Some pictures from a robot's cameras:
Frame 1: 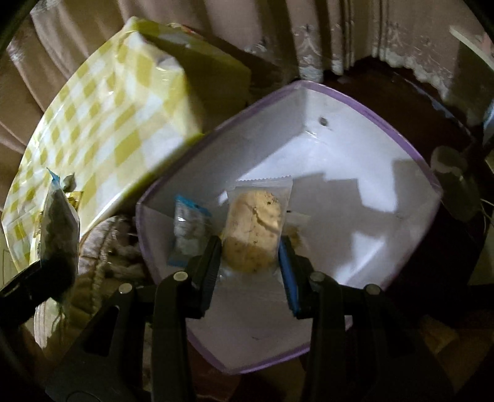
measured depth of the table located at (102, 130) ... 0.312 m.
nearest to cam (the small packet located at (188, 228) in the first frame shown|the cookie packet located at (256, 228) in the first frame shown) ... The cookie packet.
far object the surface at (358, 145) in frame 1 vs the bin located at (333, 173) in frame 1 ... The bin located at (333, 173) in frame 1.
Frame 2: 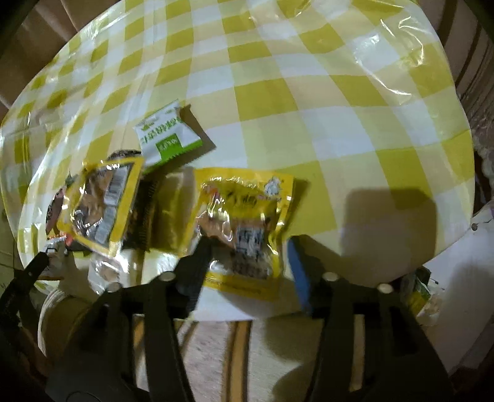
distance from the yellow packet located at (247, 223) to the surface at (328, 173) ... 0.071 m.
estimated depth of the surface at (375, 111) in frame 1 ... 0.891 m.
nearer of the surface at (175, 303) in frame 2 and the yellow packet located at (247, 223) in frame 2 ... The surface at (175, 303) in frame 2.
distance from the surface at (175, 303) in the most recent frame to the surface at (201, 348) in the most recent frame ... 0.063 m.
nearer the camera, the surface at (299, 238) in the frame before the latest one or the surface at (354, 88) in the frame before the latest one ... The surface at (299, 238) in the frame before the latest one.
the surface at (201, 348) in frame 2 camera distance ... 0.092 m.
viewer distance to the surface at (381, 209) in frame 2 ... 0.120 m.
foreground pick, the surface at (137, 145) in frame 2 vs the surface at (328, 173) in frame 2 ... The surface at (328, 173) in frame 2.
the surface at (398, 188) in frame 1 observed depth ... 0.205 m.
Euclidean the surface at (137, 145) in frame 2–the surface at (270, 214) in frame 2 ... 0.159 m.
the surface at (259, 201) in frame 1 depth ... 0.127 m.
